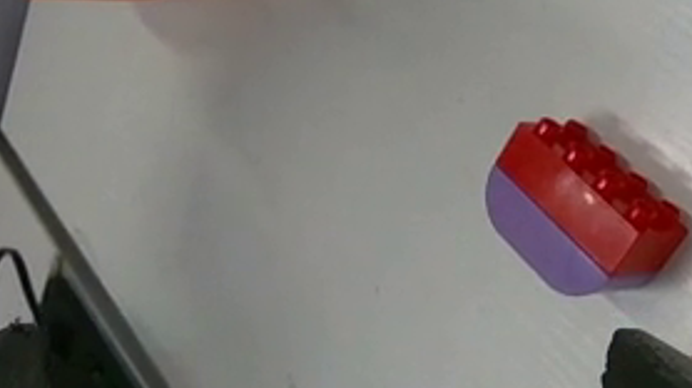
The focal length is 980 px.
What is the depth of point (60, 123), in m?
0.69
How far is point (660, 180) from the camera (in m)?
0.34
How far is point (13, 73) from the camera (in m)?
0.75
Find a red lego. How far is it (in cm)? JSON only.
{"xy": [566, 170], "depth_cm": 33.5}
